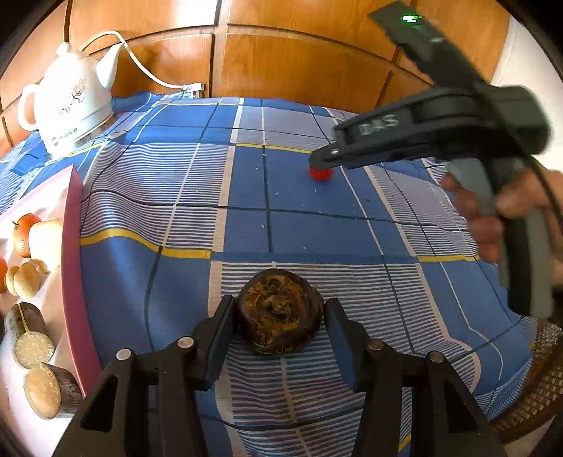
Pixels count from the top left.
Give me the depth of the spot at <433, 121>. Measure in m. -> Approx. 0.062 m.
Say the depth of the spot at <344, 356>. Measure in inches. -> Approx. 2.9 in.
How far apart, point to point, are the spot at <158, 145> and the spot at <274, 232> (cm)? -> Approx. 18.6 cm.
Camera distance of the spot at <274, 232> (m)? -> Approx. 0.166 m.
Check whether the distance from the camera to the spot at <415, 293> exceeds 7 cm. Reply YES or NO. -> YES.
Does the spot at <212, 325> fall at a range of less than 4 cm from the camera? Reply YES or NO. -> NO.
